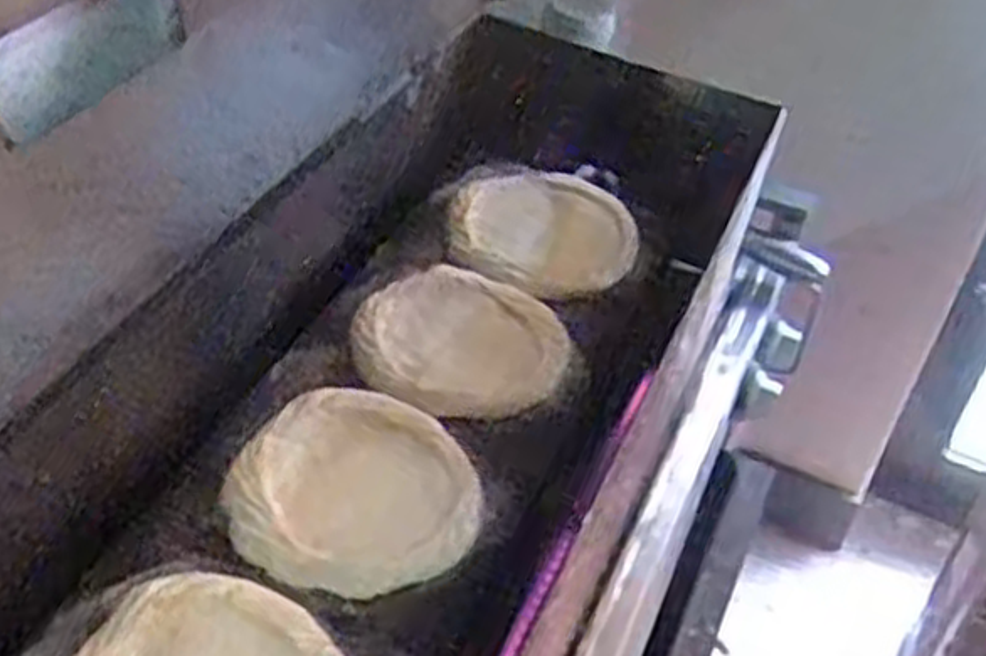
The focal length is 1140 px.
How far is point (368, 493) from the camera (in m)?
0.654
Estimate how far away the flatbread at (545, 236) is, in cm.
88.8
